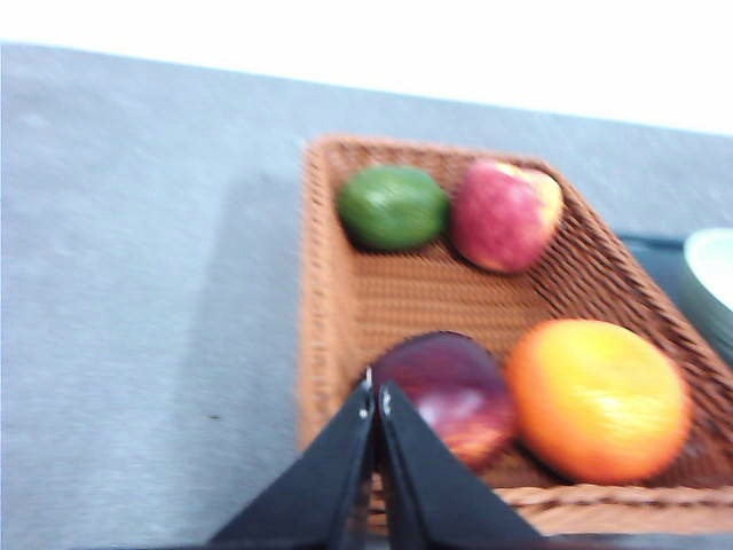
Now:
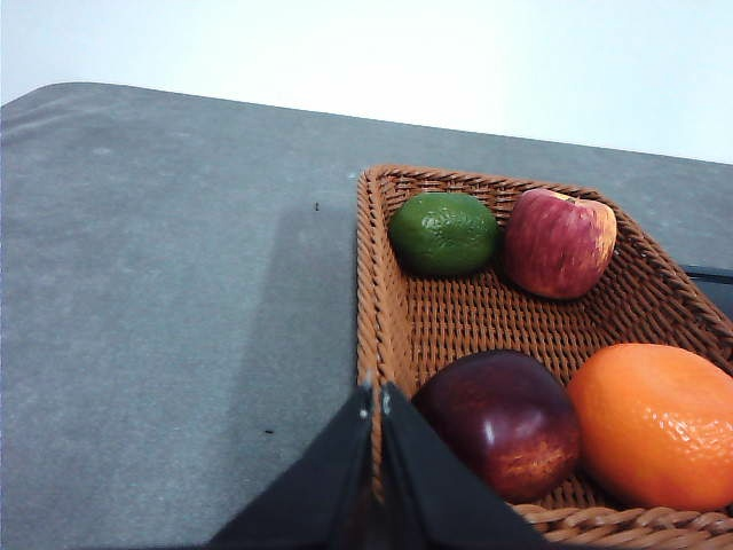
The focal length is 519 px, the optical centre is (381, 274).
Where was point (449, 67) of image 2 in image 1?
[402, 26]
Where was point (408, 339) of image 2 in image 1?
[354, 319]
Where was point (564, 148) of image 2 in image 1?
[518, 111]
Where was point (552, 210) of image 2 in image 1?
[497, 184]
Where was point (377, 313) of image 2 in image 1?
[319, 297]
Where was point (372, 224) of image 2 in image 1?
[317, 202]
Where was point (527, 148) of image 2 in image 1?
[481, 112]
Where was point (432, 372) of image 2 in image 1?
[379, 351]
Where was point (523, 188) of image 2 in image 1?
[471, 160]
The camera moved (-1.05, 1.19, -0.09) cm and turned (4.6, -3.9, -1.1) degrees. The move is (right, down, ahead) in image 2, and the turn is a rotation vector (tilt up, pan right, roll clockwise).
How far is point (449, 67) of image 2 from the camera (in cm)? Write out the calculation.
Same point in image 1: (402, 26)
Lens distortion: small
Corrected for the turn = (402, 26) rotated by (-4.6, 3.9, 1.1) degrees = (440, 75)
Shift in x = 440 − 449 = -9 px, too small to triangulate
Depth ≈ 68.2 cm
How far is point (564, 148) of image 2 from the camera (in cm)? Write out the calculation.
Same point in image 1: (518, 111)
Lens distortion: small
Corrected for the turn = (518, 111) rotated by (-4.6, 3.9, 1.1) degrees = (556, 156)
Shift in x = 556 − 564 = -8 px, too small to triangulate
Depth ≈ 72.5 cm
